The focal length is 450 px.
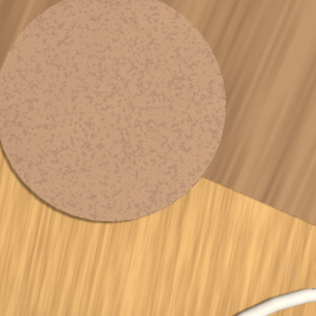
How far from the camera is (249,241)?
6.99 inches

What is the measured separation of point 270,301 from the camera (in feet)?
0.558

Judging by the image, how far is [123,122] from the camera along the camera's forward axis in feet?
0.597

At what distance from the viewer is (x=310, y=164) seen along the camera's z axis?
17.8 centimetres

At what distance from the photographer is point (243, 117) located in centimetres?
18.3

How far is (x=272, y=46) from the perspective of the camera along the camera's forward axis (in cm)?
18.5

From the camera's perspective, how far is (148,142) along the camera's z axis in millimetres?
180
